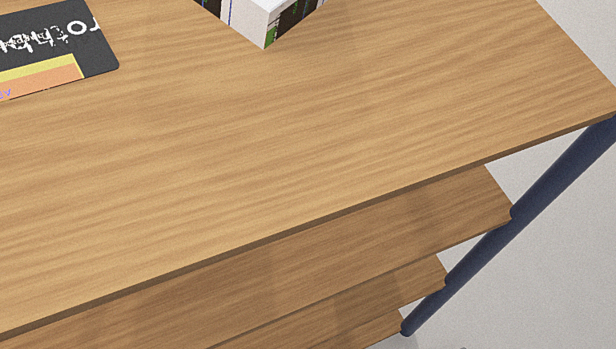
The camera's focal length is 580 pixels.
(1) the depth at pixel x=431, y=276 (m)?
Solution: Estimated at 0.561 m.
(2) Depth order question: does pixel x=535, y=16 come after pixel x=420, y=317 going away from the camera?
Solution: no
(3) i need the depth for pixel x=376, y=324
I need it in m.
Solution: Pixel x=376, y=324 sits about 0.666 m away.
